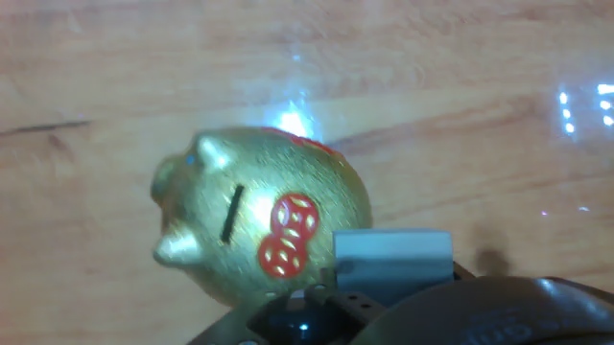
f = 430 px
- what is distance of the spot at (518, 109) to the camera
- Somewhere near 0.391m.
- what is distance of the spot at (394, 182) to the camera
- Somewhere near 0.388m.
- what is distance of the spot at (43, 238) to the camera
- Somewhere near 0.385m.
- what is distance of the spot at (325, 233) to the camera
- Somewhere near 0.270m.
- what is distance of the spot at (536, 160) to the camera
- Somewhere near 0.388m.
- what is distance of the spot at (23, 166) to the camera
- Somewhere near 0.387m.
